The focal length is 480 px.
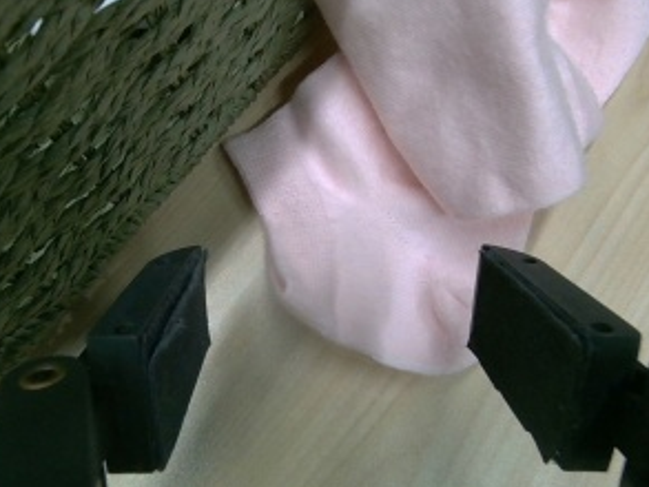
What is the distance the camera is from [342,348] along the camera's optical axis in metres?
0.139

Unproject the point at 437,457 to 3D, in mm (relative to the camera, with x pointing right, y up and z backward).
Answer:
(32, -60, -136)

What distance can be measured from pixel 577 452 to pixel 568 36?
0.151 m

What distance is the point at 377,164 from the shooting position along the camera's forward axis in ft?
0.499

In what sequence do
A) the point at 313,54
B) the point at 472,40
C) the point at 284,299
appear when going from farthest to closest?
the point at 313,54 > the point at 284,299 > the point at 472,40

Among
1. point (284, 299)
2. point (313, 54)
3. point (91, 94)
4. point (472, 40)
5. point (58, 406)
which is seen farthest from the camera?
point (313, 54)

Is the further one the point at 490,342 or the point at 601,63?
the point at 601,63

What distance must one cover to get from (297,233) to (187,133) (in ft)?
0.141

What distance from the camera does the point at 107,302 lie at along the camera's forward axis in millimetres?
133

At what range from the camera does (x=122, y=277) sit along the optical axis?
0.135 m

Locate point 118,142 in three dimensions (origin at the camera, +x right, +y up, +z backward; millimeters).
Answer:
(-45, 22, -103)

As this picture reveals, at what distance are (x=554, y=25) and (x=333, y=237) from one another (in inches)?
4.38

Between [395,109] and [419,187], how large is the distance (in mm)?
29

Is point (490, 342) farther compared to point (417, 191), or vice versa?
point (417, 191)

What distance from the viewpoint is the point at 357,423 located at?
0.135 metres

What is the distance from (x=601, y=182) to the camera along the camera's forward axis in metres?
0.166

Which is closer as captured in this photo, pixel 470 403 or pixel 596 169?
pixel 470 403

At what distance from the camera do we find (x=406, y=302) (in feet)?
0.476

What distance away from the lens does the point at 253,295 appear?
139 millimetres

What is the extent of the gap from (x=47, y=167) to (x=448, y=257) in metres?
0.111

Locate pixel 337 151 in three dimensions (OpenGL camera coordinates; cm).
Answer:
(0.4, 2.9, -15.2)

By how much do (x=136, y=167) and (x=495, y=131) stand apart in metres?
0.089

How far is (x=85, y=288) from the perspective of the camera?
13.1 cm
